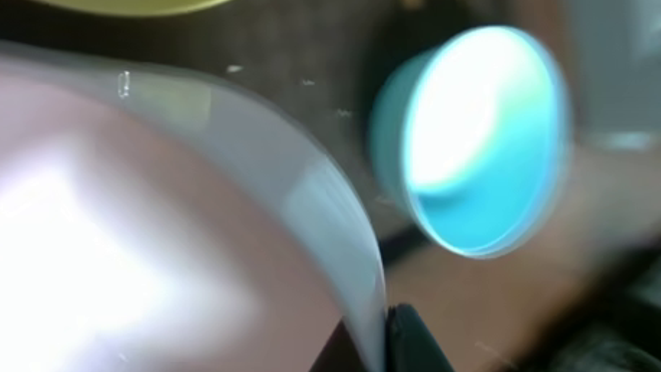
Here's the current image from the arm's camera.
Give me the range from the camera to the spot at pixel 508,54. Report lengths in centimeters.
I'd estimate 25.1 cm.
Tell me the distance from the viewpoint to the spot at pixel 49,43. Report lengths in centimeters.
About 17.9 cm.
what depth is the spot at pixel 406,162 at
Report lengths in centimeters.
That's 21.0 cm.
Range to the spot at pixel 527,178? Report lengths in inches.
The camera is 10.6 in from the spot at pixel 527,178.
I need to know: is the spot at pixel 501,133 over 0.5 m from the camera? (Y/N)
N
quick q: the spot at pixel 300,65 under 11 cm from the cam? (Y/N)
N
